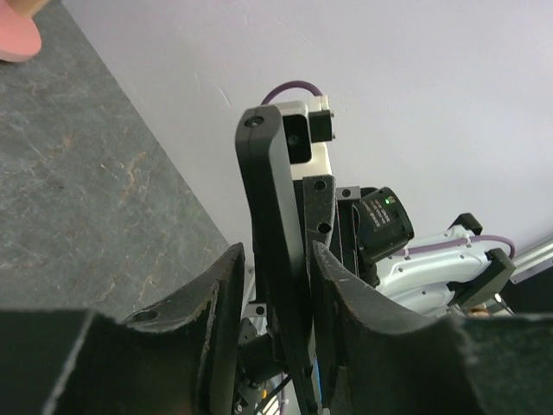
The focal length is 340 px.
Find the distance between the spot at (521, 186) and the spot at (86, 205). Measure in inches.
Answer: Approximately 32.7 in.
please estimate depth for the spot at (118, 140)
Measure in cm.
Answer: 57.2 cm from the camera.
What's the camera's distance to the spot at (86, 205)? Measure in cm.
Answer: Maybe 41.7 cm.
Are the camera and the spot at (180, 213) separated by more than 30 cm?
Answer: yes
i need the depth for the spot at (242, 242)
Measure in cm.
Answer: About 79.0 cm from the camera.
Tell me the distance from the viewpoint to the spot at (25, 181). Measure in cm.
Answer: 35.4 cm from the camera.
